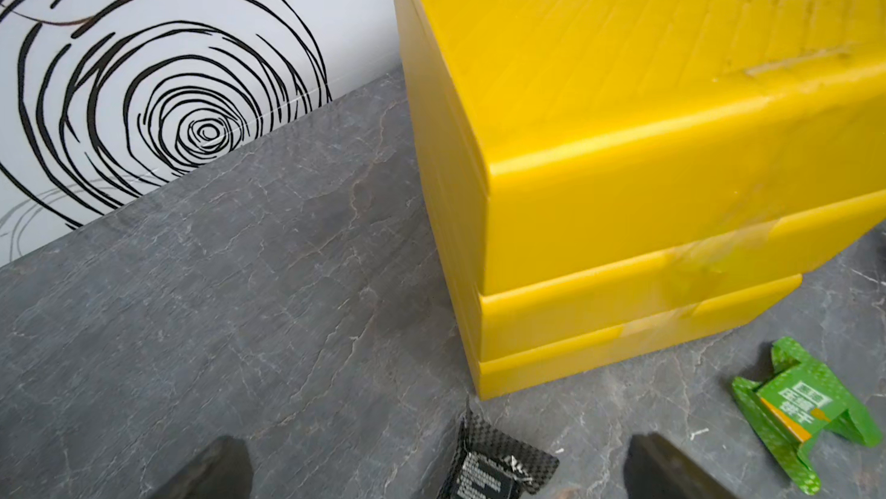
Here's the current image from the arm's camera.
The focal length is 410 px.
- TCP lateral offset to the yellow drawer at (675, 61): 7.4 centimetres to the right
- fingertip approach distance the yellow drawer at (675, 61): 6.9 centimetres
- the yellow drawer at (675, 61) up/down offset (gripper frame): 7.3 centimetres up
